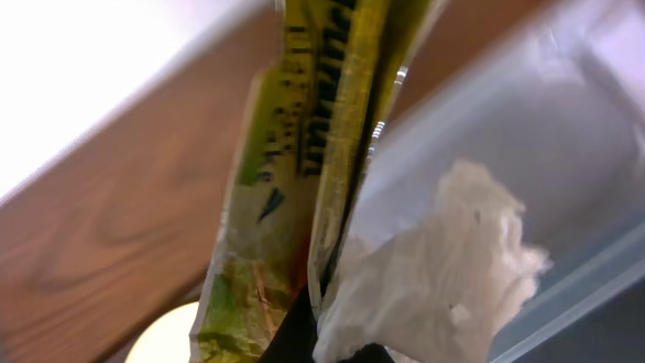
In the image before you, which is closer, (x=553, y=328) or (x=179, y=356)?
(x=553, y=328)

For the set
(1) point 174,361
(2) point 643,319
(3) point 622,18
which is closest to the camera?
(2) point 643,319

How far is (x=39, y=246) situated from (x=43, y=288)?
4.4cm

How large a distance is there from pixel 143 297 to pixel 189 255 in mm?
63

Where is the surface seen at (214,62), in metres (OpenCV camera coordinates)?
(-0.108, -0.119, 0.357)

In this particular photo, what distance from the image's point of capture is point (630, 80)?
0.890 feet

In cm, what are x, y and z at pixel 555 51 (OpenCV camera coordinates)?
(18.8, -10.6, 28.7)

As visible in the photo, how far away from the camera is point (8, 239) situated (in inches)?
15.27

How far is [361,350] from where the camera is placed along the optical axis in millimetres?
68

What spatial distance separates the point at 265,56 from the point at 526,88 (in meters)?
0.232

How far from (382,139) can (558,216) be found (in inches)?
5.87

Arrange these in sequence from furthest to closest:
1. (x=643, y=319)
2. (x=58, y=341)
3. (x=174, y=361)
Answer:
(x=58, y=341) → (x=174, y=361) → (x=643, y=319)

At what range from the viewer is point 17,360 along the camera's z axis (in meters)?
0.369

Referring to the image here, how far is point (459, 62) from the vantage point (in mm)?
305

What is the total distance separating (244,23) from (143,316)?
0.993 feet

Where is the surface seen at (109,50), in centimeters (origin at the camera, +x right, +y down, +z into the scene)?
(-18.0, -11.1, 30.1)

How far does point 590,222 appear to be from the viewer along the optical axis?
26.8 centimetres

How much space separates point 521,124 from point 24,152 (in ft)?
1.488

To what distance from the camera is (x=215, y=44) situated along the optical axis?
358 mm

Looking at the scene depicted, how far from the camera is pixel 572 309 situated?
26.5cm

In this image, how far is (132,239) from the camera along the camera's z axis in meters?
0.354

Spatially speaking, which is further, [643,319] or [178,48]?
[178,48]
